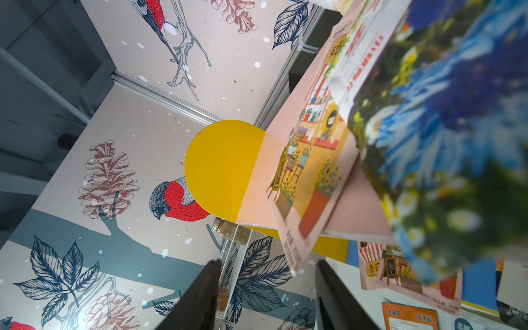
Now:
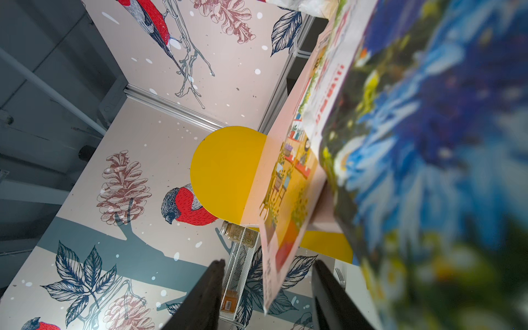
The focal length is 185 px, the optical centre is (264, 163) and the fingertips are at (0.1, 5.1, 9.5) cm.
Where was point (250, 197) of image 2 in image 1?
[248, 193]
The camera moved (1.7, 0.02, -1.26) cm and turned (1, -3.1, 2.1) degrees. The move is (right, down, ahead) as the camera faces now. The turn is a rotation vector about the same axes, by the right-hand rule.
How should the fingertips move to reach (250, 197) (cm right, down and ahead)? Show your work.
Match in image 1: (248, 193)
Lens distortion: small
Corrected for the turn = (248, 193) rotated by (-1, 3.1, -2.1) degrees = (259, 197)
Shift in x = 259 - 250 = 9 px, too small to triangulate
Depth by eye: about 35.1 cm
Right of the camera: about -2.6 cm
Down from the camera: about 6.0 cm
From the fingertips = (right, down, depth) - fingertips = (-2.6, 6.0, 35.1) - (0.1, 5.1, 9.5) = (-2.7, 0.9, 25.6) cm
Would the fingertips close on that exact spot? no
